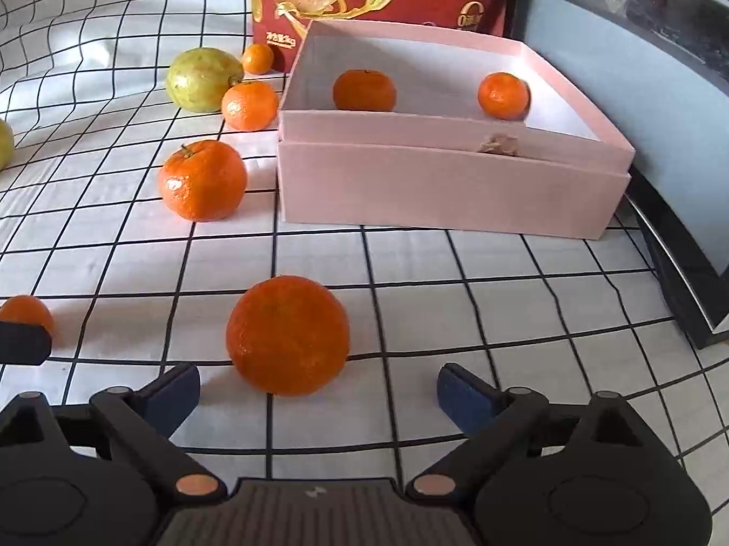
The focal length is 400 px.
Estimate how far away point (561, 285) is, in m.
0.187
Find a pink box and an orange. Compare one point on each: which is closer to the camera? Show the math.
Pink box: pixel (412, 167), depth ≈ 18.7 cm
Orange: pixel (289, 333), depth ≈ 13.3 cm
Comparison: 13.3 < 18.7
Closer to the camera: orange
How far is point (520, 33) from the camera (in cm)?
31.7
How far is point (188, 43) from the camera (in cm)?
36.7
